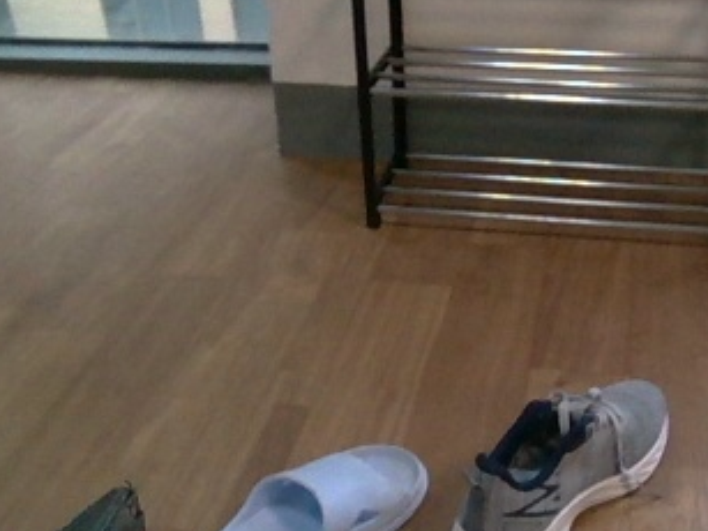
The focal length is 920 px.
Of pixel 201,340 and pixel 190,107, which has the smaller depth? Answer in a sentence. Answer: Comparing pixel 201,340 with pixel 190,107, the nearer to the camera is pixel 201,340.
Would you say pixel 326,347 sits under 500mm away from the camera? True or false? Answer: False.
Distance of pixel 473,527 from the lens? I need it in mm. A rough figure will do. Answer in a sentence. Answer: The distance between the camera and pixel 473,527 comes out to 714mm.
